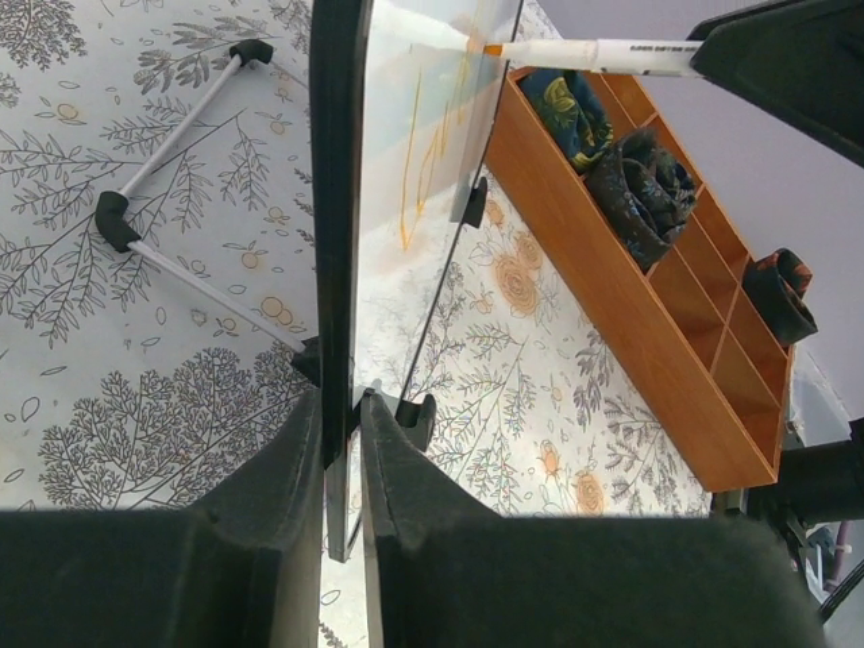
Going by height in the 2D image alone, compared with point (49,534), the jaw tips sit higher.
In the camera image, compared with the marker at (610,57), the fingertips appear lower.
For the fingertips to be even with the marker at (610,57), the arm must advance 102 mm.
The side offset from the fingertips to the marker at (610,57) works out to 83 mm to the right.
